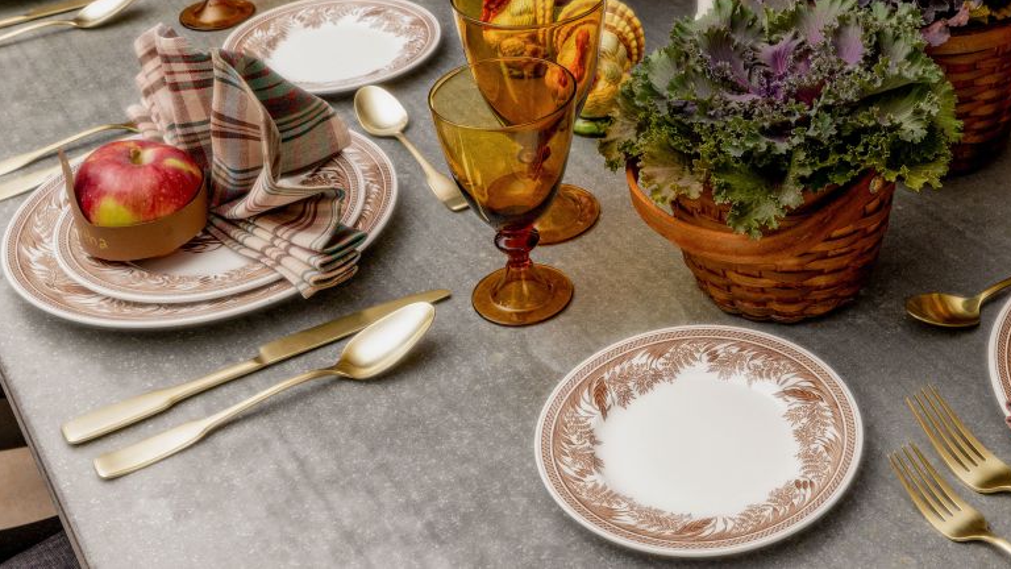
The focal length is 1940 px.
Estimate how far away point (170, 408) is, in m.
1.155
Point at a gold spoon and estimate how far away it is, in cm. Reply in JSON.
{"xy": [349, 366], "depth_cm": 117.4}
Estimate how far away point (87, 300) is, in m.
1.218
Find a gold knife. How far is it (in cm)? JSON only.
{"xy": [236, 370], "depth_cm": 117.4}
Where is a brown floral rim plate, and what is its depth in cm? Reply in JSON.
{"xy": [146, 316], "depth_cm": 120.3}
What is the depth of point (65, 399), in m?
1.165
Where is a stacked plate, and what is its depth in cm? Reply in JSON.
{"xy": [177, 273], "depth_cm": 124.4}
